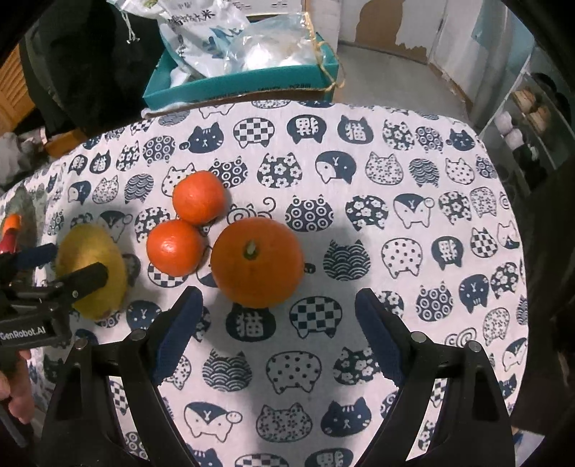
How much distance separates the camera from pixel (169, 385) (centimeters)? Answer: roughly 13.7 cm
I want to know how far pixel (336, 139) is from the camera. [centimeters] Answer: roughly 19.9 cm
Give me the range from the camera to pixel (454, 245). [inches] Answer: roughly 6.4 in
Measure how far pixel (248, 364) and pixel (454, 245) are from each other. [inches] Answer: roughly 8.4 in
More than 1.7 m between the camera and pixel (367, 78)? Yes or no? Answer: no
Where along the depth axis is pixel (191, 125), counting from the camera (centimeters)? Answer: roughly 20.7 cm
